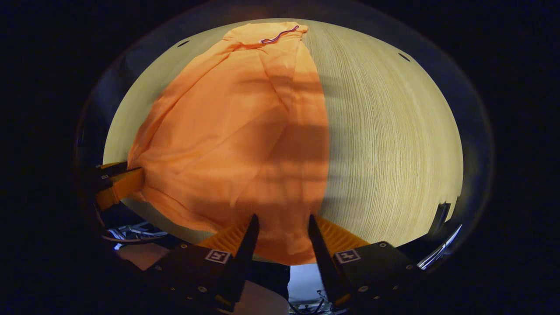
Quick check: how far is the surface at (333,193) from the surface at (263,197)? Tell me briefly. Just about 7.2 centimetres.
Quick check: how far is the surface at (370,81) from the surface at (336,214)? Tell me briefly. Just about 22.8 centimetres.
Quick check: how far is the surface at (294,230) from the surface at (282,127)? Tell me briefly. Just about 12.4 centimetres.
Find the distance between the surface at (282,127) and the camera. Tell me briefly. About 14.3 centimetres.
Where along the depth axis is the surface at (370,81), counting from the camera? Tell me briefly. Estimated at 15.7 centimetres.
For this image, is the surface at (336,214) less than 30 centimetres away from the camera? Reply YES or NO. YES.
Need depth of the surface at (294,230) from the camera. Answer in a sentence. Its depth is about 13.1 centimetres.
